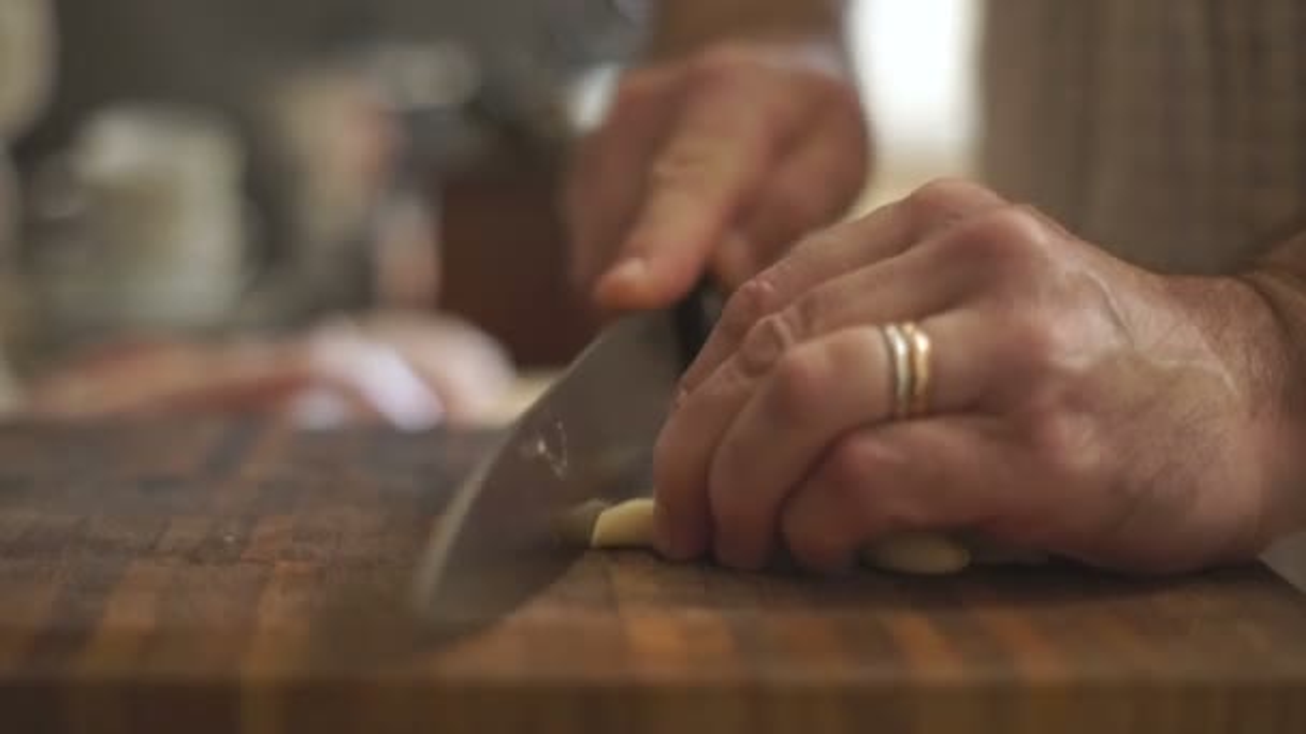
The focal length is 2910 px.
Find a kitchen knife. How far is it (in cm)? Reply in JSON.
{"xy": [559, 466], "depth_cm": 71.1}
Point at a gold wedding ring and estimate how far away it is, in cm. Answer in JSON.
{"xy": [909, 368], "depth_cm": 64.0}
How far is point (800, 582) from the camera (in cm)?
67.4
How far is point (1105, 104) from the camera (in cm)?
92.6
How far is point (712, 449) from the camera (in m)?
0.674
